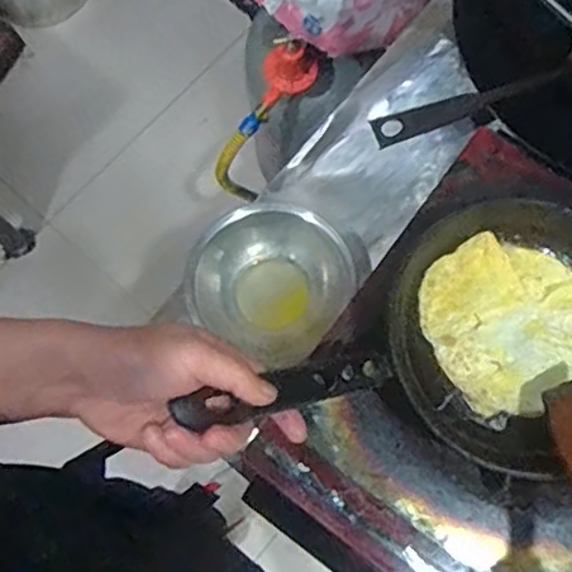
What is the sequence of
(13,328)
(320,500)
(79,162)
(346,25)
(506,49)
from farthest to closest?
(79,162)
(346,25)
(506,49)
(320,500)
(13,328)

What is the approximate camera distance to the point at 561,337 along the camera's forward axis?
55.6 centimetres

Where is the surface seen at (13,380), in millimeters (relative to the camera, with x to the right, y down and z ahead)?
(-158, 54, 426)

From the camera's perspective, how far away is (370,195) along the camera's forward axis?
73.3 centimetres

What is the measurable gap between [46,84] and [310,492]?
145.0cm

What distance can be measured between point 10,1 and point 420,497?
4.888ft

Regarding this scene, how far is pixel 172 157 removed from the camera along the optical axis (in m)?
1.626

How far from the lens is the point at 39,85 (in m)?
1.726

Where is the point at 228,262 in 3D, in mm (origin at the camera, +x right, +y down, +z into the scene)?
(-55, -23, 686)

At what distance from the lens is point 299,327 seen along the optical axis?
26.88 inches

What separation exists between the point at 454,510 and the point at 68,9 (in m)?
1.568

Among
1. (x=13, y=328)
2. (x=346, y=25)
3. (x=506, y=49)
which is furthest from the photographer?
(x=346, y=25)

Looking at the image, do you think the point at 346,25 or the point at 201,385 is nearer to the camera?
the point at 201,385

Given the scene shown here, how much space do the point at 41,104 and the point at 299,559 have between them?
1.184m

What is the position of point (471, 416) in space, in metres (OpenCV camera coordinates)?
(0.142, 0.100, 0.547)

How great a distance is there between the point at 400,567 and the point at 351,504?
6.0 centimetres

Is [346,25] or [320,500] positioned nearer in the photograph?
[320,500]

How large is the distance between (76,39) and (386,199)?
1.289 metres

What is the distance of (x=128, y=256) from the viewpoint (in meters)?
1.669

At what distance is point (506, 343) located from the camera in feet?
1.822

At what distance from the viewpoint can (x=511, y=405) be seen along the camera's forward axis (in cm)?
54.5

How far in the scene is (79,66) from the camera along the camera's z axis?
1748 mm

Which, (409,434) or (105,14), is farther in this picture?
(105,14)
